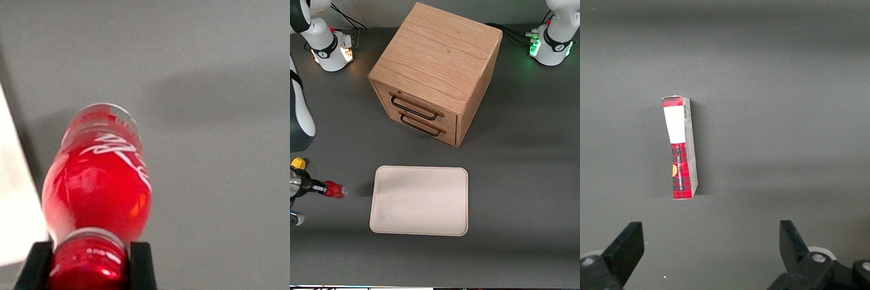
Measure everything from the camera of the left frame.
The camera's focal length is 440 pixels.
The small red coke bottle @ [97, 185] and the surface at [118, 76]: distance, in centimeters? About 23.3 centimeters.
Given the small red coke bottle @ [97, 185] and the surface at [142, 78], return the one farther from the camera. The surface at [142, 78] lies farther out.
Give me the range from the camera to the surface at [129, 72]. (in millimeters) Close to 400 millimeters.
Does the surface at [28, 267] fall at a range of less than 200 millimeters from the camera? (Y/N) Y
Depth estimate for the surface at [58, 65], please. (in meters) The camera is 0.390 meters from the surface at [58, 65].
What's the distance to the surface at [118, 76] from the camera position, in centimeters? It's about 40.0 centimeters away.
